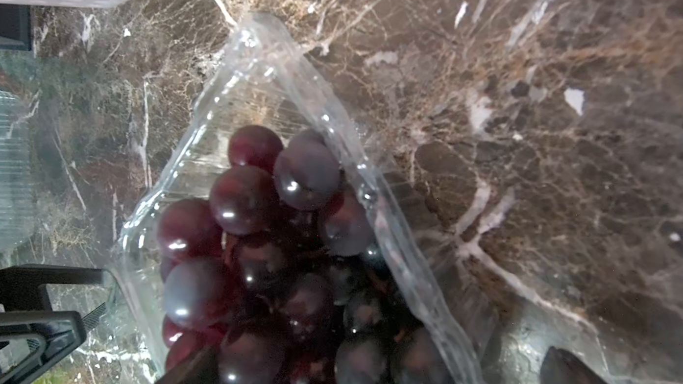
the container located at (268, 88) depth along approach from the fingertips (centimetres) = 11
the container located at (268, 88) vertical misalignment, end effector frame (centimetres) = up by 5
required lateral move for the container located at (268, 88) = left
